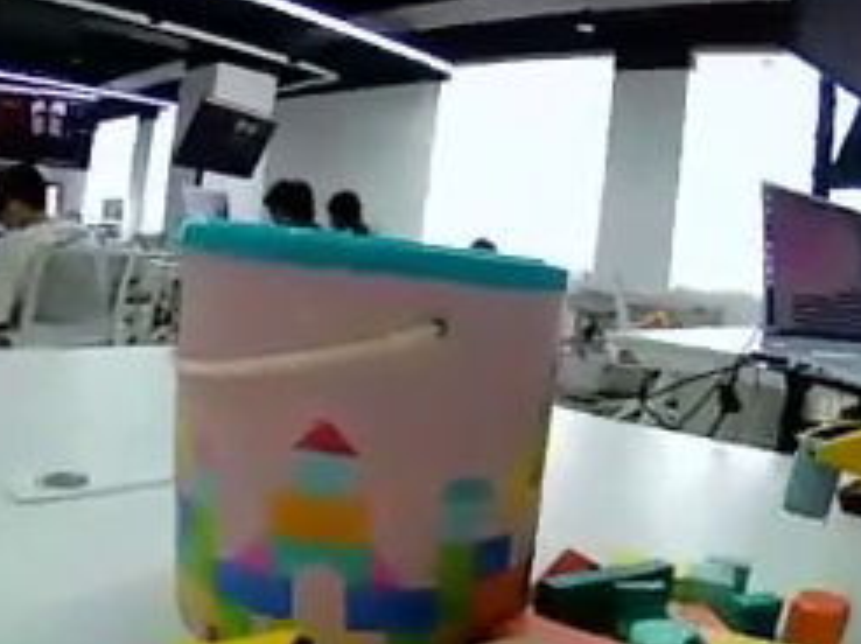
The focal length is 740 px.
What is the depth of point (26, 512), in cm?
42.2
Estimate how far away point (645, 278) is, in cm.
500.4
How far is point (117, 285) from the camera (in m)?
2.57
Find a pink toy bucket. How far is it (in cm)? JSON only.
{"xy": [365, 414], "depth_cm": 29.1}
